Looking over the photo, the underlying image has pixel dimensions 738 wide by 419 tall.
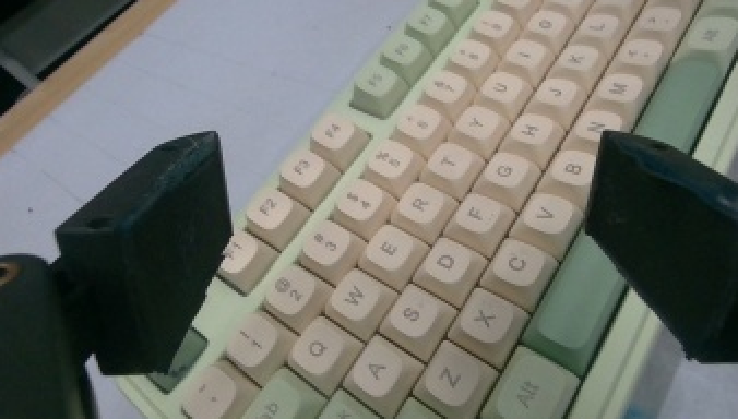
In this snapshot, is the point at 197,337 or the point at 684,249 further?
the point at 197,337

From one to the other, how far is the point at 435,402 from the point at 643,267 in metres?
0.066

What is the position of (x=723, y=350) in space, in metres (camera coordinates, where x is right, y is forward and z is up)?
(0.055, 0.072, -0.022)

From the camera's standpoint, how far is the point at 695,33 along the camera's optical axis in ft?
0.535

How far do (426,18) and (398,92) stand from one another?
3.9 cm

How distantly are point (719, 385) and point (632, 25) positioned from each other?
131 mm

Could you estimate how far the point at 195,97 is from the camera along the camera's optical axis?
29.0cm

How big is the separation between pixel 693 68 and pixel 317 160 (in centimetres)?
13.5

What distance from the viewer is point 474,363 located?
0.127 metres

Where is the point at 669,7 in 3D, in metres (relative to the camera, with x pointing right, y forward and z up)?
(0.116, 0.175, 0.078)

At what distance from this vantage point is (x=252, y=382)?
0.147m

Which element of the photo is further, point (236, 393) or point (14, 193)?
point (14, 193)

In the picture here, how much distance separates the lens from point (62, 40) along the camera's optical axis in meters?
1.394

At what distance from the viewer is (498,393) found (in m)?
0.125

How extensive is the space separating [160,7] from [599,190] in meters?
0.403

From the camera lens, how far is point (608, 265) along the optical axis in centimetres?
13.1

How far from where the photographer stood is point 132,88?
31.8 cm

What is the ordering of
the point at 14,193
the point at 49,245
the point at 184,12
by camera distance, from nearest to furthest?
the point at 49,245
the point at 14,193
the point at 184,12

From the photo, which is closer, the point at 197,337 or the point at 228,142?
the point at 197,337

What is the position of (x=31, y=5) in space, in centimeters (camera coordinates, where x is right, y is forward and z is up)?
(-93.2, 131.2, 56.5)

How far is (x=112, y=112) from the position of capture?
12.19 inches

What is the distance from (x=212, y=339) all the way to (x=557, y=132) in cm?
13.6

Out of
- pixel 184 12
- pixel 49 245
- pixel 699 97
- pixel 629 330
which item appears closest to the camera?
pixel 629 330
